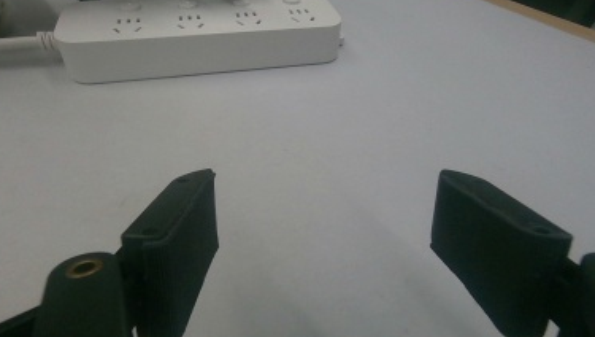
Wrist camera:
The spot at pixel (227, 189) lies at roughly 18.3 centimeters from the camera.
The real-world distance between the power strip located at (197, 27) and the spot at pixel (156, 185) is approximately 12.4 centimeters.
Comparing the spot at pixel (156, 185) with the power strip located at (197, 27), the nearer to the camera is the spot at pixel (156, 185).
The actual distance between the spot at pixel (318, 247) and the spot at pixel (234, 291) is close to 4.4 centimeters.
